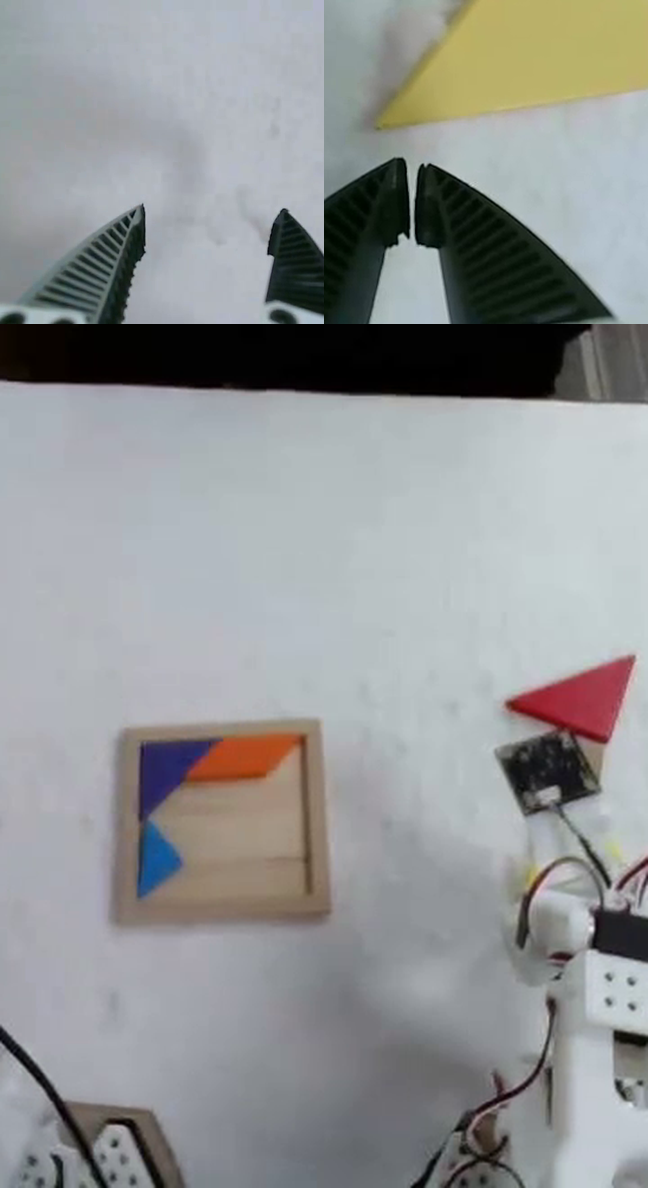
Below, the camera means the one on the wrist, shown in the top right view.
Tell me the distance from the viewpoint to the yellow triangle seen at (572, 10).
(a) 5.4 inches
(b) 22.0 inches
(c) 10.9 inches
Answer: a
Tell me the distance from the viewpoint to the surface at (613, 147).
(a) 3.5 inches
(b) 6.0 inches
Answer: b
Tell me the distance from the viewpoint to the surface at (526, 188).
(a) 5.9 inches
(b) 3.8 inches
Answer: a
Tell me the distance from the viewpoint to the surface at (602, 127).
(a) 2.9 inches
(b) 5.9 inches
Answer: b
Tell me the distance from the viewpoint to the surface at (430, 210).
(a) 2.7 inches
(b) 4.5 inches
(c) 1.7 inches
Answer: b
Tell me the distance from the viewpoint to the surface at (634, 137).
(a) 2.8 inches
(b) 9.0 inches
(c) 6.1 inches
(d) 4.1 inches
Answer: c
